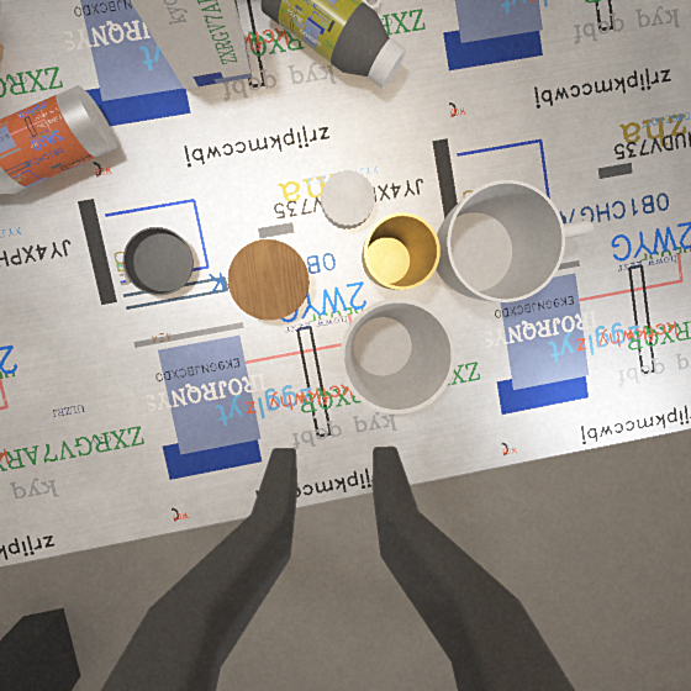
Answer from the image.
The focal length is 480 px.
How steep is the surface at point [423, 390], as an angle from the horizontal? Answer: 81 deg
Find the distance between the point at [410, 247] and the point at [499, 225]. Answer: 8cm
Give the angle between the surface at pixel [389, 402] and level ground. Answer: 81 deg
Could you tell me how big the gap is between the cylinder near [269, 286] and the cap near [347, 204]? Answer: 4cm
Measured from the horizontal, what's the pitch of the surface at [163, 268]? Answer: 0 deg
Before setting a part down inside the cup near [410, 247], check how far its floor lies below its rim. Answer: 7cm
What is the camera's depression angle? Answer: 84 deg
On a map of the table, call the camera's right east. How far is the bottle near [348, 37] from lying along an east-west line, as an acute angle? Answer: 35 deg
